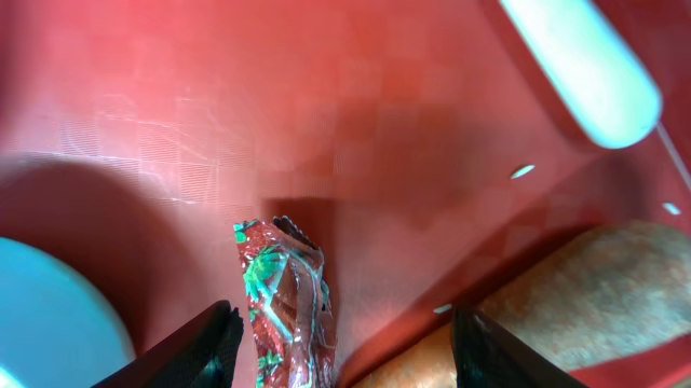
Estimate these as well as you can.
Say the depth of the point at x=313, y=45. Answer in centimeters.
Along the camera's viewing axis, the point at x=313, y=45 is 10.7 cm out.
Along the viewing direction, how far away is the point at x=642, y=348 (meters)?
Measured from the camera, the point at x=642, y=348 is 0.101 m away.
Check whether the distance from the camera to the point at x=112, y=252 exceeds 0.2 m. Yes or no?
no
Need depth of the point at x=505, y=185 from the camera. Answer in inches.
From the lens, the point at x=505, y=185 is about 4.8 in away.
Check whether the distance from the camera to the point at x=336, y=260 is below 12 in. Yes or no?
yes
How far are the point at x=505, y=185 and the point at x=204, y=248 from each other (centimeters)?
The point at x=204, y=248 lies at a distance from the point at x=505, y=185 of about 10.9 cm.
